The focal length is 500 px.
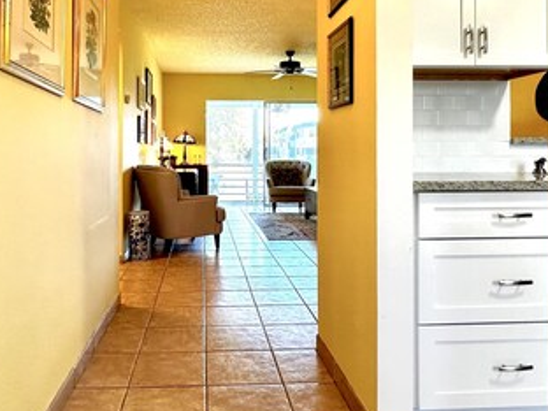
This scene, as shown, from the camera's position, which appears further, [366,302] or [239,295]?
[239,295]

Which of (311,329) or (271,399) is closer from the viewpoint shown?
(271,399)

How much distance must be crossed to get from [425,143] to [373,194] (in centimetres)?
78

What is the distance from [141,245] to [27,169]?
10.9 ft

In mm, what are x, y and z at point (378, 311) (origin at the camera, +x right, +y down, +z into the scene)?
(355, 361, 1852)

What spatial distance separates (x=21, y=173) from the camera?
1.52m

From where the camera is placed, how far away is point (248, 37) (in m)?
6.29

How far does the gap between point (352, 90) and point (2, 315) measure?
148 centimetres

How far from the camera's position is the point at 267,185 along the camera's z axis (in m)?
9.07

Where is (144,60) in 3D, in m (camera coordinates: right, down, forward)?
(-1.61, -1.80, 5.93)

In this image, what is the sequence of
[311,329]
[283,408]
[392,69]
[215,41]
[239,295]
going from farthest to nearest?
[215,41], [239,295], [311,329], [283,408], [392,69]

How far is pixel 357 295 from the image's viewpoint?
2.06 metres

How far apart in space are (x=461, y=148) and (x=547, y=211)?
62cm

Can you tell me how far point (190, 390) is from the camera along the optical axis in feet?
7.43

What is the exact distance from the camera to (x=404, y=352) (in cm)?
188

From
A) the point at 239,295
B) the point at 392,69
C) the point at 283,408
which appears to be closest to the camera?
the point at 392,69

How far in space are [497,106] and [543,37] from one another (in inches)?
16.7

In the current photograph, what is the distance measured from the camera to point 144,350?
2.67 m

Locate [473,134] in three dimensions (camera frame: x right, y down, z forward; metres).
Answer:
(0.95, -0.36, 2.51)

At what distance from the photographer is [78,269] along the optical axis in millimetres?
2264

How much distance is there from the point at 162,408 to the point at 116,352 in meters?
0.64

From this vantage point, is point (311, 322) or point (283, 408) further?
point (311, 322)

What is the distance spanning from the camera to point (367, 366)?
1971mm
